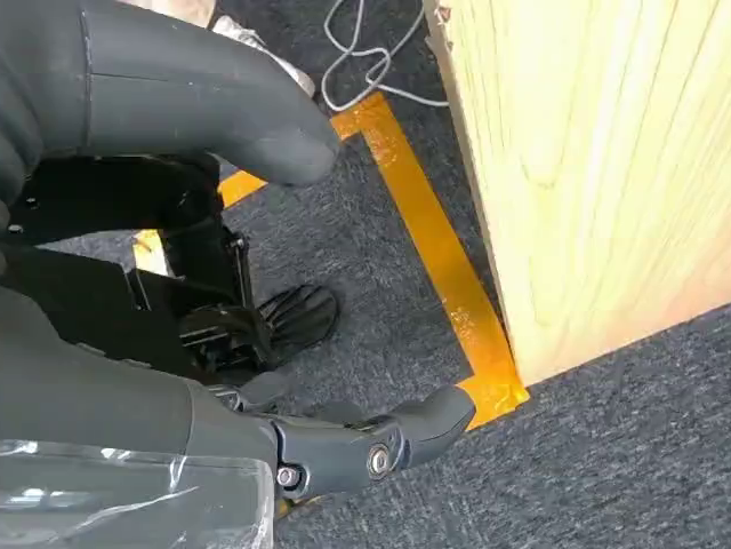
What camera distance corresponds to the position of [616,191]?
0.249 m

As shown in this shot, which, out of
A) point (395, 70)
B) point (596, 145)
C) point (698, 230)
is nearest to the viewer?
point (596, 145)

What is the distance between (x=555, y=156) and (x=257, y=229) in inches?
30.19

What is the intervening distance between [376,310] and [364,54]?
55.8 cm

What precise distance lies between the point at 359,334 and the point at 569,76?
648 mm

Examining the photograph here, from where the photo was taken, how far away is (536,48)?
0.147 m

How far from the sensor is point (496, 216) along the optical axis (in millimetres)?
228

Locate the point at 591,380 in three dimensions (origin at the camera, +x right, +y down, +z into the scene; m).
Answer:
(0.297, 0.140, 0.664)

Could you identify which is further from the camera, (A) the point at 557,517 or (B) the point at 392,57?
(B) the point at 392,57

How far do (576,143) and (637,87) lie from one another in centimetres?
2.8

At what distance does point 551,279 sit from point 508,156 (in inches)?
6.30

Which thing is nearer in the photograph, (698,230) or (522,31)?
(522,31)

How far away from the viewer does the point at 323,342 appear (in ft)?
2.615

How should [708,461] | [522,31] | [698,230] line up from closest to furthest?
[522,31] → [698,230] → [708,461]

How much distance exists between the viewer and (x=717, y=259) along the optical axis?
43.8cm

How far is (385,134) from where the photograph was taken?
925mm

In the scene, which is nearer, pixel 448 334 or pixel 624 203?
pixel 624 203

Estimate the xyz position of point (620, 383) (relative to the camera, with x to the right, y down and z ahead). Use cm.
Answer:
(33.1, 14.2, 65.4)

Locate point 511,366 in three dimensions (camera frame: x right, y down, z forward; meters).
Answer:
(0.204, 0.130, 0.706)

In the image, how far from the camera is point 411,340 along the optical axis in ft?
2.497

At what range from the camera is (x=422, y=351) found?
2.459ft

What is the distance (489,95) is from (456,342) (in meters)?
0.613

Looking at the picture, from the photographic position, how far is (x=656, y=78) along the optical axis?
0.180 metres
